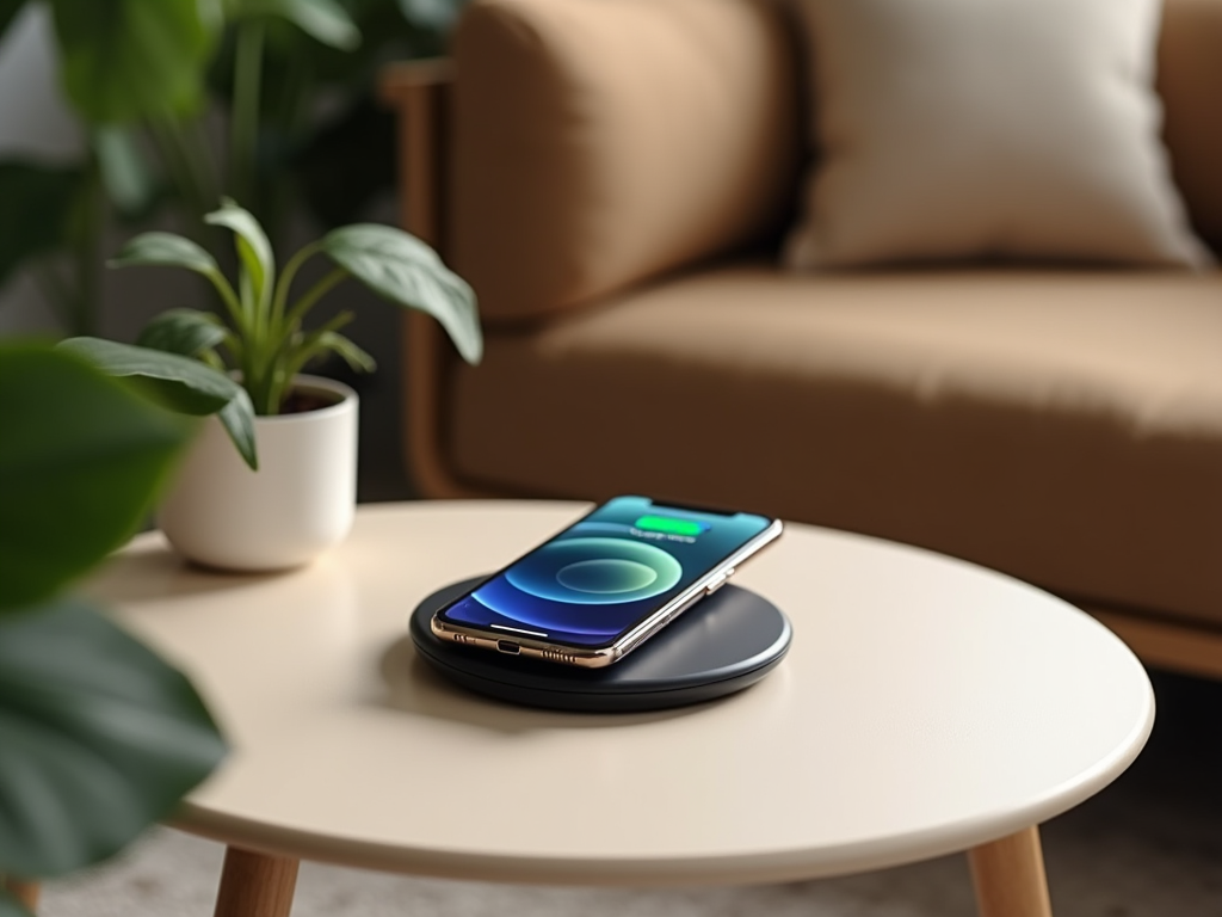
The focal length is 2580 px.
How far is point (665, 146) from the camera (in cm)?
160.5
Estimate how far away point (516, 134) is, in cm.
156.7
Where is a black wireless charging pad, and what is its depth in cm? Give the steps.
Pixel: (634, 679)
Endpoints: (437, 669), (788, 647)
Apparent span = sqrt((788 - 437)^2 + (669 - 647)^2) = 352 px
Physical span: about 13.0 cm
Distance from the camera = focal length * physical span / apparent span = 2580 * 13.0 / 352 = 95.3 cm
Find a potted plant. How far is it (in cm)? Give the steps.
Pixel: (283, 402)
Endpoints: (209, 564), (334, 231)
Apparent span = sqrt((334 - 209)^2 + (564 - 231)^2) = 356 px
Physical span: about 14.9 cm
Distance from the camera = focal length * physical span / apparent span = 2580 * 14.9 / 356 = 108.0 cm
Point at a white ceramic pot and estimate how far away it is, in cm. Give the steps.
Pixel: (270, 493)
Endpoints: (177, 549), (356, 429)
Apparent span = sqrt((356 - 177)^2 + (549 - 429)^2) = 216 px
Physical span: about 9.0 cm
Distance from the camera = focal length * physical span / apparent span = 2580 * 9.0 / 216 = 107.5 cm
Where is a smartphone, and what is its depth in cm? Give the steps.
Pixel: (605, 582)
Endpoints: (442, 639), (778, 521)
Apparent span = sqrt((778 - 442)^2 + (639 - 521)^2) = 356 px
Physical span: about 13.7 cm
Distance from the camera = focal length * physical span / apparent span = 2580 * 13.7 / 356 = 99.3 cm
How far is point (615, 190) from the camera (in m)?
1.574
